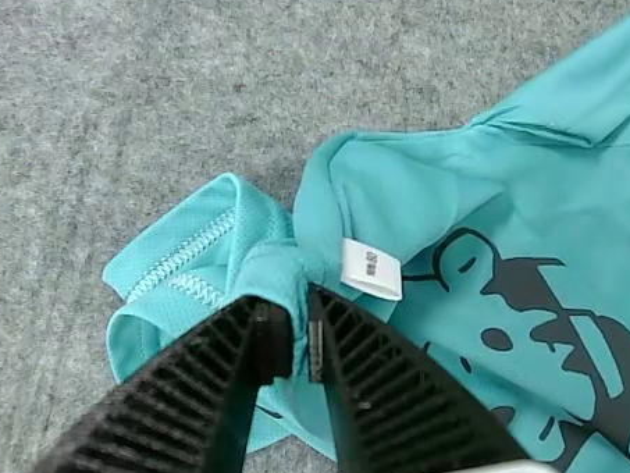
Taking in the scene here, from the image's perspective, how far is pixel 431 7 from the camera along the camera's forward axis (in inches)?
11.71

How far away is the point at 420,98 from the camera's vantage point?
29.1 cm

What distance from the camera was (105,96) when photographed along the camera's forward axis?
0.279 metres

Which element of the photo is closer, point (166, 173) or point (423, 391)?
point (423, 391)

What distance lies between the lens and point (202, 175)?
280 millimetres

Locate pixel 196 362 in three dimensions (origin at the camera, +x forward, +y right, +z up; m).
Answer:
(0.107, -0.020, -0.021)

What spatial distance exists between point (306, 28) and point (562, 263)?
0.154 metres

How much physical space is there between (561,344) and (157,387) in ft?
0.582

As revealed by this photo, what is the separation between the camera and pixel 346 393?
0.336 feet

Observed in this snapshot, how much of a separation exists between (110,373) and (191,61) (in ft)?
0.457

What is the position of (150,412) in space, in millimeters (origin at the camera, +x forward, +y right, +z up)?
(97, -25, -26)

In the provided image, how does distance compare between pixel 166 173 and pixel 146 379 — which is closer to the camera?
pixel 146 379

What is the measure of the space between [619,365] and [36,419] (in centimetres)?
22.2

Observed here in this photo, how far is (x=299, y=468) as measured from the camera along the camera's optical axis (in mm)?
260

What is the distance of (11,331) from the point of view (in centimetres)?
25.8

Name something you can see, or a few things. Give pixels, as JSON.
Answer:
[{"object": "label", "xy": [372, 269]}]

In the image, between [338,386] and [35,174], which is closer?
[338,386]

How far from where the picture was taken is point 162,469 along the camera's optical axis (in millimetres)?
87
